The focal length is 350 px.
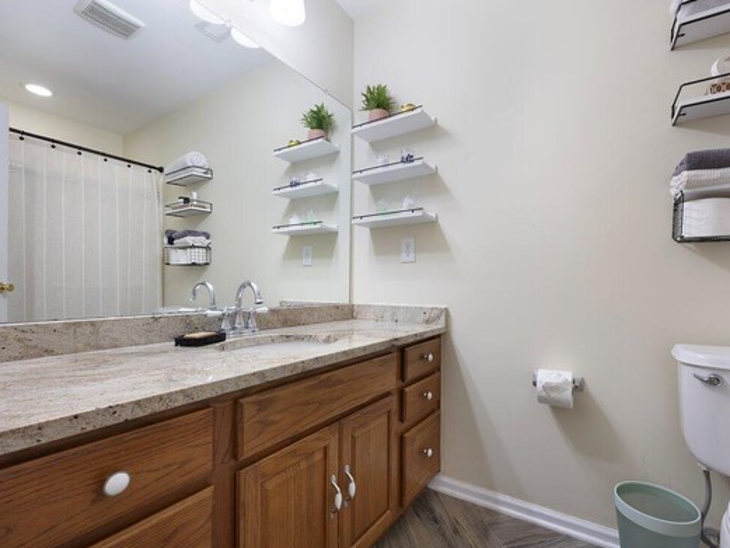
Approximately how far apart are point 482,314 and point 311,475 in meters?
1.00

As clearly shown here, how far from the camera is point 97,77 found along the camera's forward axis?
1157 mm

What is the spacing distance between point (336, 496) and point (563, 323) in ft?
3.53

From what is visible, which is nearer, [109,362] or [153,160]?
[109,362]

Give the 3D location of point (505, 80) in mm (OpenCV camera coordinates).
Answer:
(636, -867, 1565)

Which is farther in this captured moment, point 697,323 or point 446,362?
point 446,362

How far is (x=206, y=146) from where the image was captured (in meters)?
1.43

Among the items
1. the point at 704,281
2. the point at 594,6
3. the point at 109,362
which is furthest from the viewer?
the point at 594,6

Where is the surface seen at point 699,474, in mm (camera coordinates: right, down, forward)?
(1177, 704, 1121)

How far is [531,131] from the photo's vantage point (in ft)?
4.88

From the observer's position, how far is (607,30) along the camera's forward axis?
4.37ft

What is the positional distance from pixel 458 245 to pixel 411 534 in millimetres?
1254

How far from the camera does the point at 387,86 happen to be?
6.38 feet

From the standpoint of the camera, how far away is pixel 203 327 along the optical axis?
53.5 inches

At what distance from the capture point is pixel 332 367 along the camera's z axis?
106 cm

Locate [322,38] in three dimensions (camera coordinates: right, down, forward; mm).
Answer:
(-211, -1241, 1933)

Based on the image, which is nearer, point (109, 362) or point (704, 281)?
point (109, 362)

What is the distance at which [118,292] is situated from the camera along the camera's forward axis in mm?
1189

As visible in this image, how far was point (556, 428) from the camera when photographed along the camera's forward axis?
1.39 m

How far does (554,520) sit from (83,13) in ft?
7.93

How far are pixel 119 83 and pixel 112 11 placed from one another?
0.22 m

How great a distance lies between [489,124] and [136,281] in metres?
1.54

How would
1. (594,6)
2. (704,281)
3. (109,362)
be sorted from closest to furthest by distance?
(109,362) < (704,281) < (594,6)
